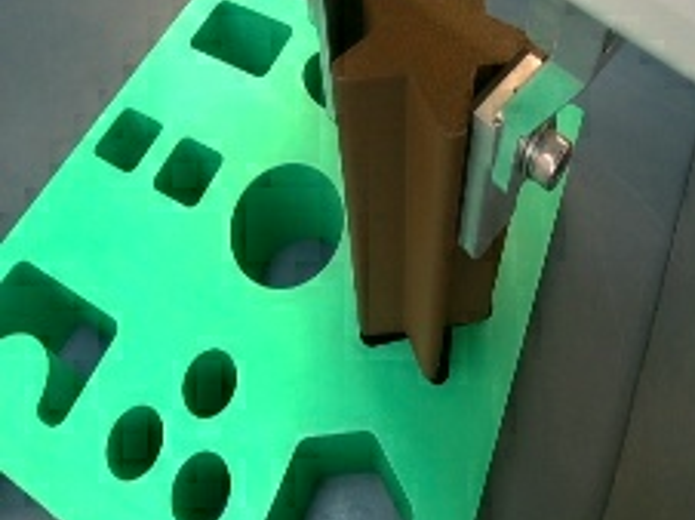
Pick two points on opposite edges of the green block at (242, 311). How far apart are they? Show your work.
Physical size ≈ 22.9 cm
Opposite edges: (58, 171), (482, 492)
Size in pixels = √((482 − 58)² + (492 − 171)²) = 532 px
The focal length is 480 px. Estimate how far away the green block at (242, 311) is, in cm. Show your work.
Depth = focal length × physical size ÷ size in pixels = 480 × 22.9 ÷ 532 = 20.7 cm
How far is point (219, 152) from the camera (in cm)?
24.0
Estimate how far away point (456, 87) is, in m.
0.115
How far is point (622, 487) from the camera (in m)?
0.206
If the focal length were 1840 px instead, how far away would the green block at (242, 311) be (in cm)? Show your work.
Depth = focal length × physical size ÷ size in pixels = 1840 × 22.9 ÷ 532 = 79.2 cm
